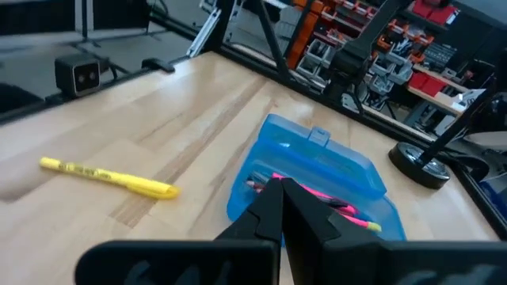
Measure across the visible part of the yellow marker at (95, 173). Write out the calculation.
Actual size ≈ 13.4 cm
Edges: (40, 159), (176, 195)
Apparent size = √((176 − 40)² + (195 − 159)²) = 141 px
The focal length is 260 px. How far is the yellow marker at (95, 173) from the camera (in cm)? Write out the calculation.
Depth = focal length × actual size ÷ apparent size = 260 × 13.4 ÷ 141 = 24.7 cm
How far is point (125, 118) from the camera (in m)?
0.349
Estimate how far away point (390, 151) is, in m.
0.588
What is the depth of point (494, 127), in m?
0.367
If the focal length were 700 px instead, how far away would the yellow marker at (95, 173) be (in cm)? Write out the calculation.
Depth = focal length × actual size ÷ apparent size = 700 × 13.4 ÷ 141 = 66.5 cm
